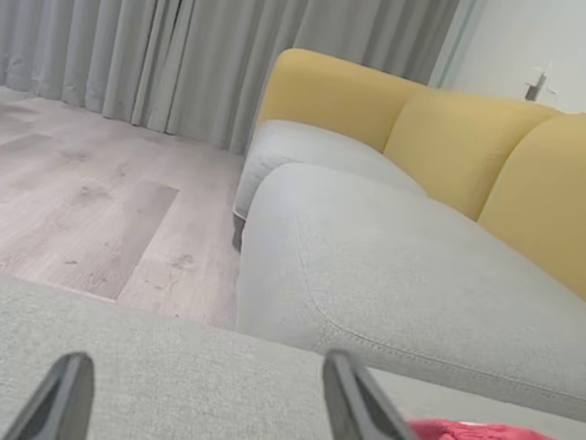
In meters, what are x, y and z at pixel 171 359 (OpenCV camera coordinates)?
(-0.077, 0.089, 0.357)

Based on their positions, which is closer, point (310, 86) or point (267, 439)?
point (267, 439)

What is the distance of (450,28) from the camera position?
12.008 feet

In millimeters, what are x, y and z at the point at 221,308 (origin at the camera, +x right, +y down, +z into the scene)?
(-174, 214, 1386)

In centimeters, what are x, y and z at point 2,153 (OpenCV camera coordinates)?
(-106.9, -25.3, 207.1)

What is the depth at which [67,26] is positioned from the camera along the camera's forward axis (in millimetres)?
3479

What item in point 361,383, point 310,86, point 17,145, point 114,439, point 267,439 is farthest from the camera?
point 310,86

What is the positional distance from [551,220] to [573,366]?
0.744 m

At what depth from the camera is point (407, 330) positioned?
0.655m

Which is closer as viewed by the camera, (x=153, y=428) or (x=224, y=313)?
(x=153, y=428)

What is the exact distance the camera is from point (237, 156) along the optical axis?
3567mm

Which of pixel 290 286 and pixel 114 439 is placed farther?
pixel 290 286

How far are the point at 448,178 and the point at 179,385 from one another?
1740 millimetres

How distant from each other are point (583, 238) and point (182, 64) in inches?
110.62

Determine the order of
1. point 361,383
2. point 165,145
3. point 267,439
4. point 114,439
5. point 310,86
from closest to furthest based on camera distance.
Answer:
point 361,383
point 114,439
point 267,439
point 310,86
point 165,145

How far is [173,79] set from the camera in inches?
141.44

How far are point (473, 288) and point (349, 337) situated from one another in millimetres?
255

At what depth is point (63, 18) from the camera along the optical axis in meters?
3.469

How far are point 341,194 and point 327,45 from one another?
2.560 meters

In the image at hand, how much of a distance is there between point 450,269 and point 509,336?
0.171 m

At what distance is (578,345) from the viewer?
0.749 metres

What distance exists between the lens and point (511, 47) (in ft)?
8.990

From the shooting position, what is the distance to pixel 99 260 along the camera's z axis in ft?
4.703
